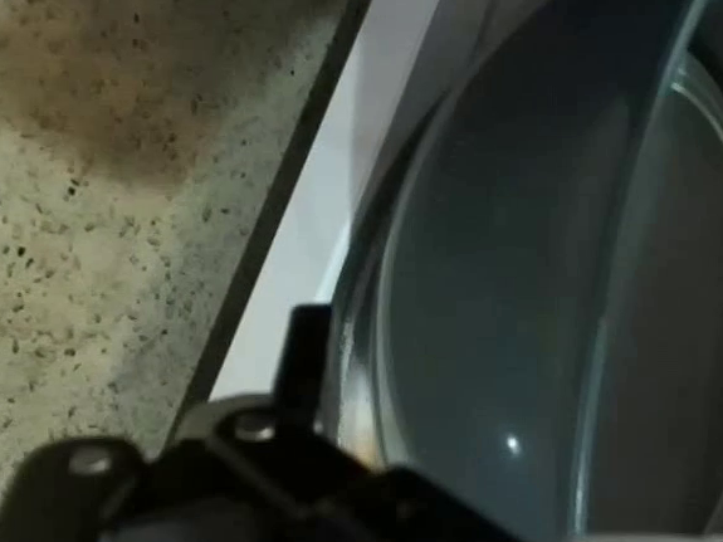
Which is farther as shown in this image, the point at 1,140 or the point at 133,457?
the point at 1,140

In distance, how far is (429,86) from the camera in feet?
1.03

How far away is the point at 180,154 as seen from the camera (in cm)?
30.8

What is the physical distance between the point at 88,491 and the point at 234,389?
19.3cm

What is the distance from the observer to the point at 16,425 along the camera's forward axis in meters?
0.28

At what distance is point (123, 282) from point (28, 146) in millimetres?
53

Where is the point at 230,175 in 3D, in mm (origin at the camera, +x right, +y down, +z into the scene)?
(-45, -34, 325)

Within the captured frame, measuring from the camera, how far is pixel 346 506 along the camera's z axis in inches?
3.68

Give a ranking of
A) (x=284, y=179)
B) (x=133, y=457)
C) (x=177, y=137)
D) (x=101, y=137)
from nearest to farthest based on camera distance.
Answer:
(x=133, y=457), (x=101, y=137), (x=177, y=137), (x=284, y=179)

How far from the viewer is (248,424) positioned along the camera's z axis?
0.12m

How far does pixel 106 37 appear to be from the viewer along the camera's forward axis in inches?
11.07

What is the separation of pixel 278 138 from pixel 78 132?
8.1 cm

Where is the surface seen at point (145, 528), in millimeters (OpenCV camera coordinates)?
(-25, 30, 109)

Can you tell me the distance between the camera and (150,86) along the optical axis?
295mm

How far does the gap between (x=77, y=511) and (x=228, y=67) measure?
23.7 cm

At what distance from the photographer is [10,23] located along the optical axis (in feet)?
0.85

